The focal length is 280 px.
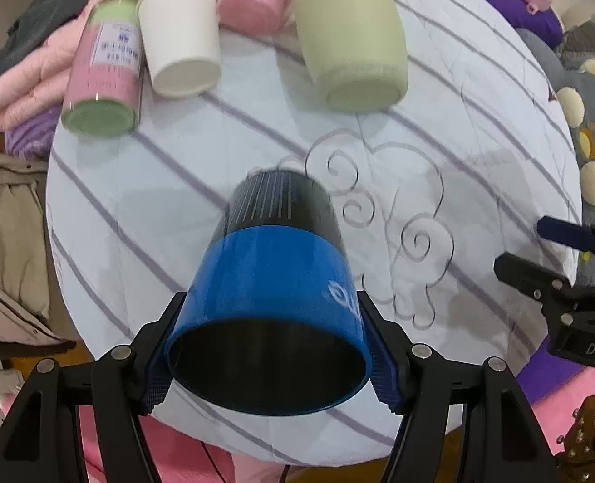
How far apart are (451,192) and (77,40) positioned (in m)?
0.839

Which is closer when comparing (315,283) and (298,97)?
(315,283)

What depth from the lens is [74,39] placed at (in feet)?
1.292

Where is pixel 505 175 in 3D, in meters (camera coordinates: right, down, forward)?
(0.166, -0.047, 0.171)

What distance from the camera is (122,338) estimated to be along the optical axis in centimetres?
18.0

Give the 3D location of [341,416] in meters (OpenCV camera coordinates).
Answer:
(0.034, 0.124, 0.169)

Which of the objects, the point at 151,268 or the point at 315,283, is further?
the point at 151,268

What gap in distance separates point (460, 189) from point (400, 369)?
15.2 cm

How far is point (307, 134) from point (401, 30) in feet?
0.331

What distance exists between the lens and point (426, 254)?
173 millimetres

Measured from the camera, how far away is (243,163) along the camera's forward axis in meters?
0.184

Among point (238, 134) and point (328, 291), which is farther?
point (238, 134)

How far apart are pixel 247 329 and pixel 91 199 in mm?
185

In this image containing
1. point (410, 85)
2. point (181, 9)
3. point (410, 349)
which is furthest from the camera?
point (410, 85)

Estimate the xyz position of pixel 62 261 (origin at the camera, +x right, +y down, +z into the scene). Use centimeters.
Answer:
(-21.3, 2.3, 18.9)

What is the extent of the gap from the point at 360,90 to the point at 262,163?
3.21 inches

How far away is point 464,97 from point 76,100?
0.299m

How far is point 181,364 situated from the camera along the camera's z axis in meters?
0.087

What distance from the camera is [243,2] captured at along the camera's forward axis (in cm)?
14.8

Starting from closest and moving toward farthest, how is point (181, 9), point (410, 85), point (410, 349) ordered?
point (410, 349), point (181, 9), point (410, 85)

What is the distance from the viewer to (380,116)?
7.09 inches

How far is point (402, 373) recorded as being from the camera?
7.1cm

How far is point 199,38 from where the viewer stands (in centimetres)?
14.5
